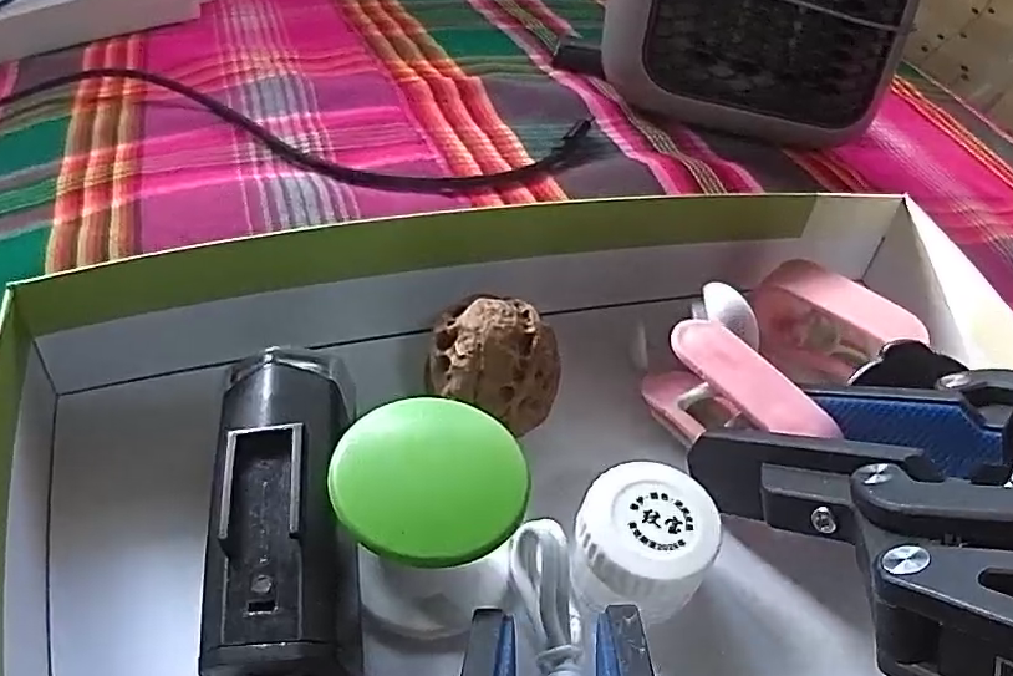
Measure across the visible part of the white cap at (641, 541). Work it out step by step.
Physical size ≈ 2.7 cm
Edges: (573, 529), (717, 556)
Size in the image = √((717 − 573)² + (556 − 529)²) = 147 px
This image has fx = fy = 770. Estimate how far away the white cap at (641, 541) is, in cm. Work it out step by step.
Distance = focal length × physical size / size in the image = 770 × 2.7 / 147 = 14.1 cm
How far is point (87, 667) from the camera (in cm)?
11.8
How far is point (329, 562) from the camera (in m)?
0.123
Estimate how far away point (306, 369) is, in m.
0.144
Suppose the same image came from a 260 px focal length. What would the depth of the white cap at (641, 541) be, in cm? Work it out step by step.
Distance = focal length × physical size / size in the image = 260 × 2.7 / 147 = 4.8 cm
